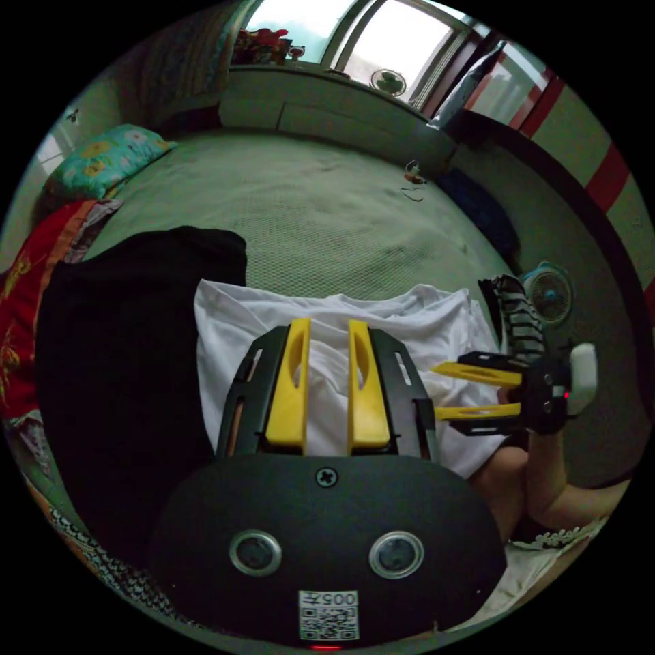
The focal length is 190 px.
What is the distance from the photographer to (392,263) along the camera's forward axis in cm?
45.3

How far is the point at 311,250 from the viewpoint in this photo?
1.279 feet

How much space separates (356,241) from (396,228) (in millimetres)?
224

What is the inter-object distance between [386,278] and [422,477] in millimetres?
424

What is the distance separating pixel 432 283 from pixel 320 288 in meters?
0.331

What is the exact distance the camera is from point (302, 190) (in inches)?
20.10

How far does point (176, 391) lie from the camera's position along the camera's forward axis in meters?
0.157

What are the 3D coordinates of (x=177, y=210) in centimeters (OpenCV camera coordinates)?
(-40.8, -32.1, 34.5)

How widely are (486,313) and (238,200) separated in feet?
2.791

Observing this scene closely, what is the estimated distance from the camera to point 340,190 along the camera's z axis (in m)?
0.591

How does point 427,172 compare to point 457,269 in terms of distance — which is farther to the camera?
point 427,172

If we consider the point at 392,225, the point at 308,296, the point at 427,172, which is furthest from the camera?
the point at 427,172

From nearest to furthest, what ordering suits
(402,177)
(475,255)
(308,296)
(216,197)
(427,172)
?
(308,296)
(216,197)
(475,255)
(402,177)
(427,172)

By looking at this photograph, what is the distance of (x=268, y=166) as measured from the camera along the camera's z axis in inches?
21.57

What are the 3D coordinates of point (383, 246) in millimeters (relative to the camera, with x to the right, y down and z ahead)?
(140, -228, 473)

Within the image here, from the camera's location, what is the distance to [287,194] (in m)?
0.474

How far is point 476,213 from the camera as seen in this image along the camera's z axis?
108.2 centimetres

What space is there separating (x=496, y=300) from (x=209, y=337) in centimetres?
78.9

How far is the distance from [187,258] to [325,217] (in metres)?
0.386

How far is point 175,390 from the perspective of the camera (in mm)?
156

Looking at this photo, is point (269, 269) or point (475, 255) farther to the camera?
point (475, 255)

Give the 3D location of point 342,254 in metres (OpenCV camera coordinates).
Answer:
(0.024, -0.173, 0.408)
